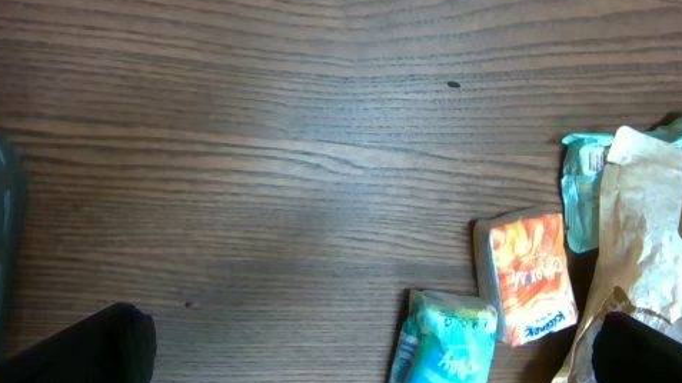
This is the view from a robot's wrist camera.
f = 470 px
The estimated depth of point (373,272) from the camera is 11.2 inches.
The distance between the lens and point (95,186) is 10.1 inches.
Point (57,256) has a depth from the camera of 10.1 inches.
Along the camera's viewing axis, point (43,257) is 10.0 inches out.
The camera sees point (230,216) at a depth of 10.6 inches.
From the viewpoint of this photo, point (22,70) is 9.7 inches away.
